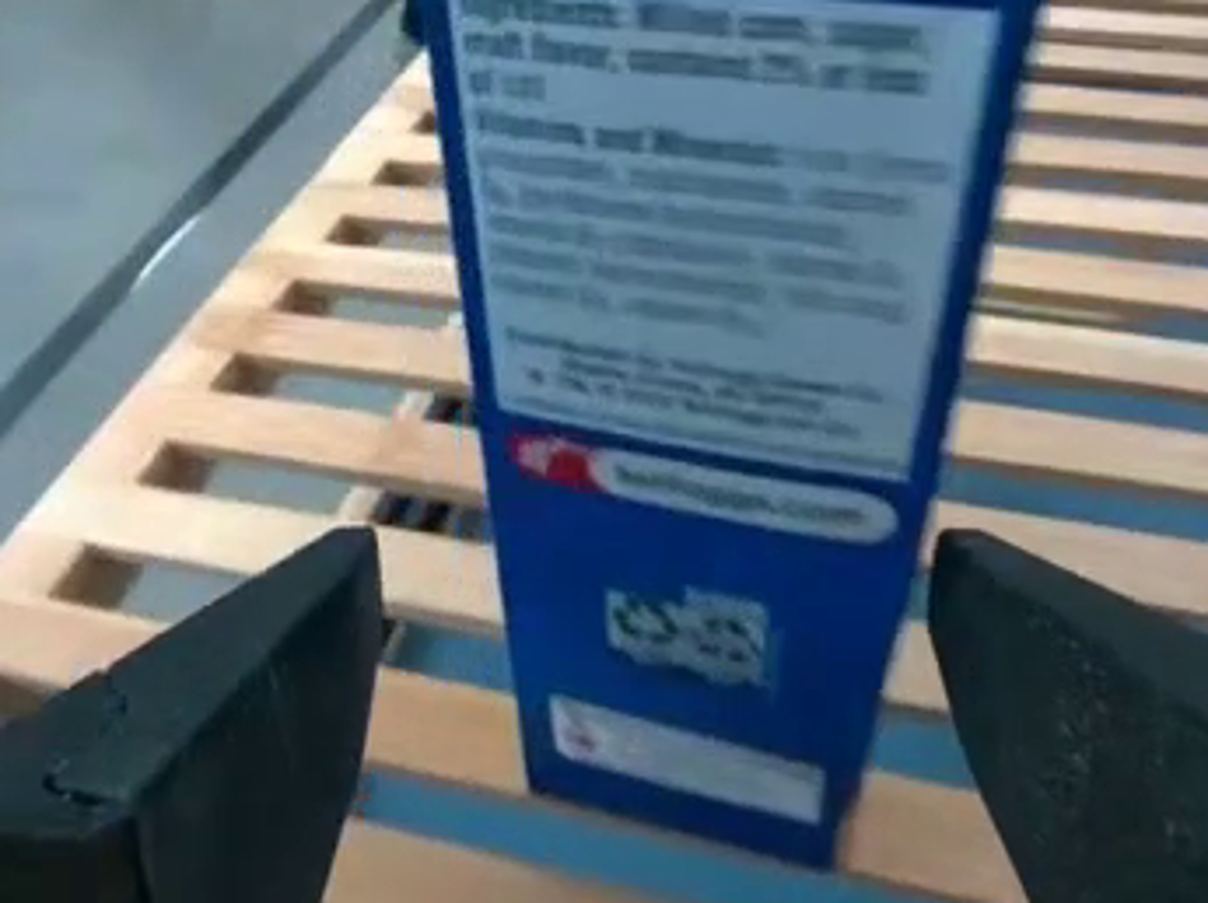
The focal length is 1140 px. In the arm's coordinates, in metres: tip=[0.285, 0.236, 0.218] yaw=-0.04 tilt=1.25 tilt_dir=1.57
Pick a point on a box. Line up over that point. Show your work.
Box: at (723, 337)
Going straight down, the gripper lands at: (680, 870)
Gap right in the image ~ 0.007 m
Gap up in the image ~ 0.014 m
Image right, in the arm's axes = (cos(yaw), sin(yaw)) = (cos(-0.04), sin(-0.04)) = (0.999, -0.040)
Image up, in the arm's axes = (-sin(yaw), cos(yaw)) = (0.040, 0.999)
Move = gap right * image right + gap up * image up = 0.007 * (0.999, -0.040) + 0.014 * (0.040, 0.999) = (0.008, 0.014) m
Target = tip + move = (0.285, 0.236) + (0.008, 0.014) = (0.293, 0.250) m
Length of the move = sqrt(0.008**2 + 0.014**2) = 0.016 m
Lined up before the move (within 0.02 m)? 0.016 < 0.02, so yes
